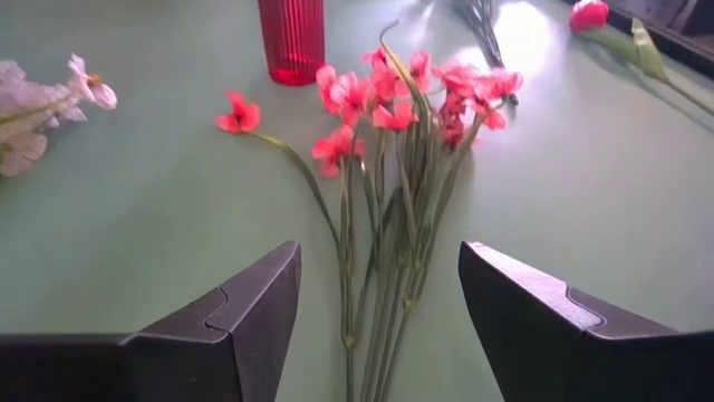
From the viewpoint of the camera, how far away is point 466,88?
25.2 centimetres

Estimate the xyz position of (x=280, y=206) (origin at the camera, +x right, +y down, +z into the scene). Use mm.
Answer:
(-46, 5, 227)

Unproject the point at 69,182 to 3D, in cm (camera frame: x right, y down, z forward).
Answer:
(-18.7, -1.0, 23.5)

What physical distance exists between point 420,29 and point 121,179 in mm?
346

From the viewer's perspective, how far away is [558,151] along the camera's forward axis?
27.5 centimetres

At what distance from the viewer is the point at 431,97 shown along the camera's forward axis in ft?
0.924

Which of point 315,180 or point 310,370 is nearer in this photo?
point 310,370

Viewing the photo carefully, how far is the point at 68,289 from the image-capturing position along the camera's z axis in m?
0.184

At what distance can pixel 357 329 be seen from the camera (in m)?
0.174

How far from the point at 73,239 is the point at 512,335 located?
233 millimetres

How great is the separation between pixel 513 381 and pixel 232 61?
1.168 feet

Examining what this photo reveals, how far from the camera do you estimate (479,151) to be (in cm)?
27.1

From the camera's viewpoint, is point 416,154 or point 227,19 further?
point 227,19

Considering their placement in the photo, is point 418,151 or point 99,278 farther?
point 418,151

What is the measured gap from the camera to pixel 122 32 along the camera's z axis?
1.272 feet

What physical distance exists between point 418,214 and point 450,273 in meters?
0.038

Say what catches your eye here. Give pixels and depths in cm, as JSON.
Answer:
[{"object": "pink spray", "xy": [403, 101], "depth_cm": 26.1}]

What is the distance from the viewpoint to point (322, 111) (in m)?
0.297
